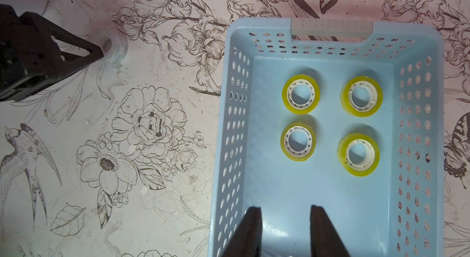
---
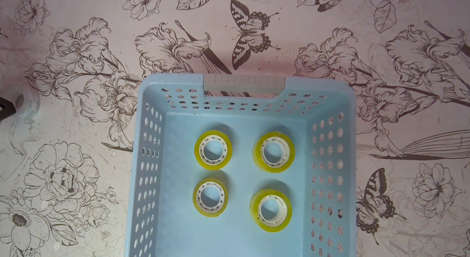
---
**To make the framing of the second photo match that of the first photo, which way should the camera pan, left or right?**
Left

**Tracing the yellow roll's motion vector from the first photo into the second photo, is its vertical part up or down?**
Down

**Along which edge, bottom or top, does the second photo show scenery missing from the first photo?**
Top

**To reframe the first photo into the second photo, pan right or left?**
Right

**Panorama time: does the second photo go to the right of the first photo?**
Yes

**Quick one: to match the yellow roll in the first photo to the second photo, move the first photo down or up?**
Down

